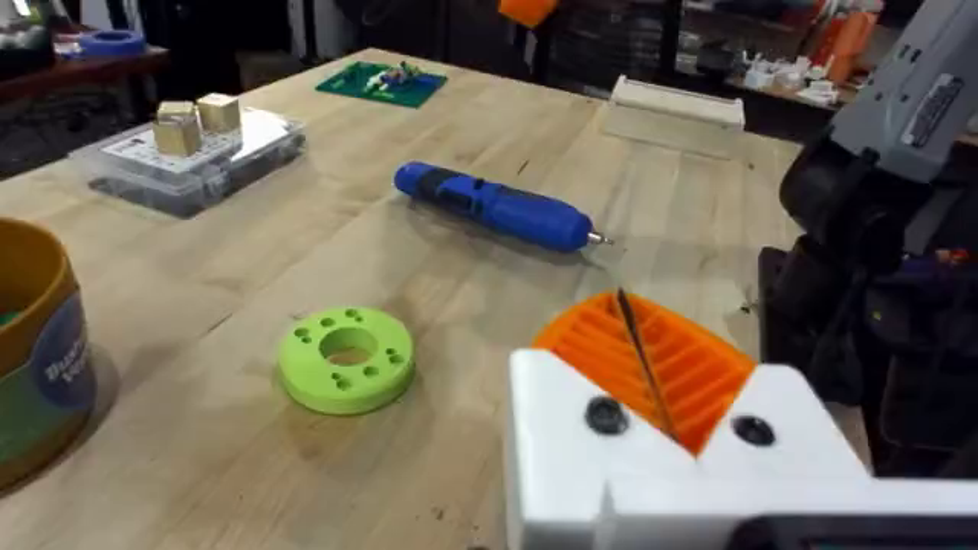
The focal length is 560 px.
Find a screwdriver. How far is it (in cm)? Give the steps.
Location: (492, 205)
Endpoints: (396, 172), (608, 243)
Apparent span = sqrt((608 - 396)^2 + (243 - 172)^2) = 224 px
True span ≈ 22.6 cm
Distance = focal length * true span / apparent span = 560 * 22.6 / 224 = 56.5 cm
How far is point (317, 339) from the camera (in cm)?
37.5
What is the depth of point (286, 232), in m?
0.52
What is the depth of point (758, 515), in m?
0.09
